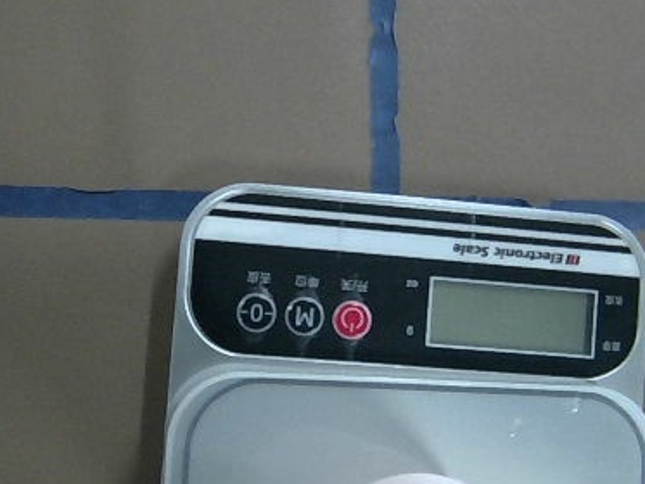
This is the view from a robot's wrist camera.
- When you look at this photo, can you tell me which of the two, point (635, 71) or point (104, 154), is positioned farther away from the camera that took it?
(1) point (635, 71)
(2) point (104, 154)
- (1)
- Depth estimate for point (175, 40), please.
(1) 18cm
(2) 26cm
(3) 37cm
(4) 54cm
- (2)
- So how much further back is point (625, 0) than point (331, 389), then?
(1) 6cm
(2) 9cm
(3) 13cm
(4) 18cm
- (1)
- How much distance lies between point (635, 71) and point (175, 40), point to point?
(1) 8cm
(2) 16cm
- (2)
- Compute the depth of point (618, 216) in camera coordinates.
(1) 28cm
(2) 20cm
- (1)
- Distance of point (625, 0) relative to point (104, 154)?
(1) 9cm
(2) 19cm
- (2)
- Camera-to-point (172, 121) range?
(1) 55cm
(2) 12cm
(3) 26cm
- (3)
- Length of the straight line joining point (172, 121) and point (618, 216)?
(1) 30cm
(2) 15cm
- (2)
